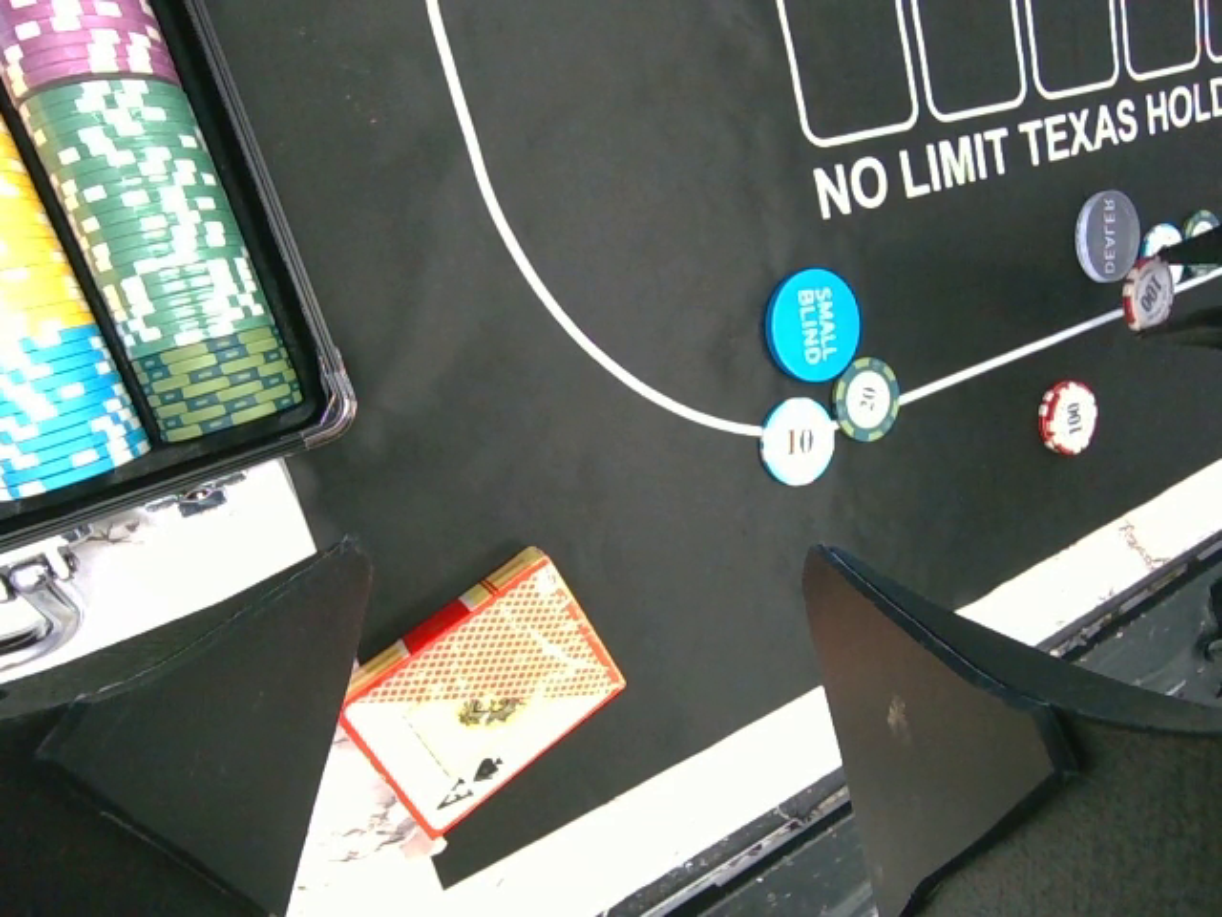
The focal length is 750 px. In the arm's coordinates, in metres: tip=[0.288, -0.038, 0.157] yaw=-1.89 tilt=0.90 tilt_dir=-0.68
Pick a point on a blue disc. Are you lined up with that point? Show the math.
Blue disc: pixel (812, 323)
Where the gripper would land if lowered vertically: (439, 500)
Offset right in the picture ≈ 0.166 m
Offset up in the picture ≈ 0.075 m
Picture right, in the arm's axes = (cos(yaw), sin(yaw)) = (cos(-1.89), sin(-1.89)) = (-0.314, -0.949)
Picture up, in the arm's axes = (-sin(yaw), cos(yaw)) = (0.949, -0.314)
Move = offset right × picture right + offset up × picture up = 0.166 × (-0.314, -0.949) + 0.075 × (0.949, -0.314) = (0.019, -0.181) m
New position = tip + move = (0.288, -0.038) + (0.019, -0.181) = (0.307, -0.219) m
Length of the move = √(0.019² + (-0.181)²) = 0.182 m
Lined up (within 0.02 m)? 0.182 ≥ 0.02, so no
